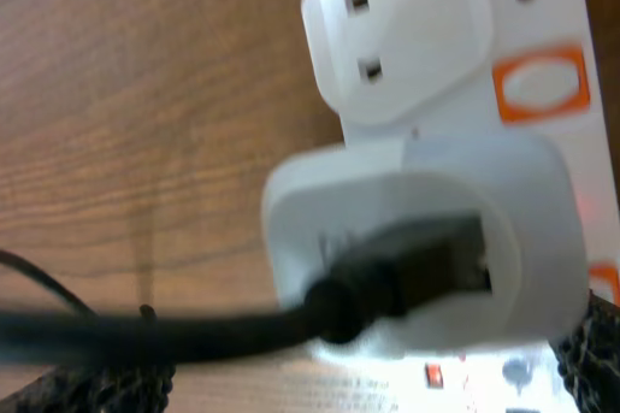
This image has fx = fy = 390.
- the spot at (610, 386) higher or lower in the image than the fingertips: lower
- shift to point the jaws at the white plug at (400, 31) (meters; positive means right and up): [0.01, 0.07]
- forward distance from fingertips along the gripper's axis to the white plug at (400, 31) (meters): 0.04
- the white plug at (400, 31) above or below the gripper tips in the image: above
